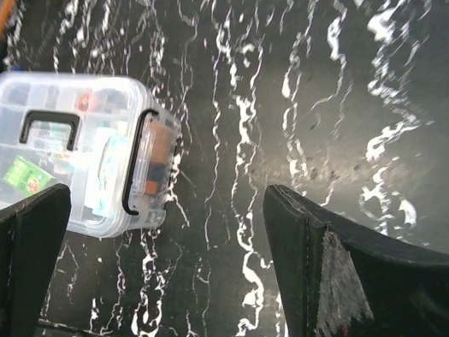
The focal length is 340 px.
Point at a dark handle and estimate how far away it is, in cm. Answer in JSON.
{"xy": [68, 119], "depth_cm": 36.5}
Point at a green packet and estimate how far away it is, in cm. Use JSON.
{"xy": [25, 175], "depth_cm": 37.9}
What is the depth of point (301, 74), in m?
0.42
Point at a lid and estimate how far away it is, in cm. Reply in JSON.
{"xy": [53, 128], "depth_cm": 37.2}
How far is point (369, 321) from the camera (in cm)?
6.9
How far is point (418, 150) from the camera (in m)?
0.36
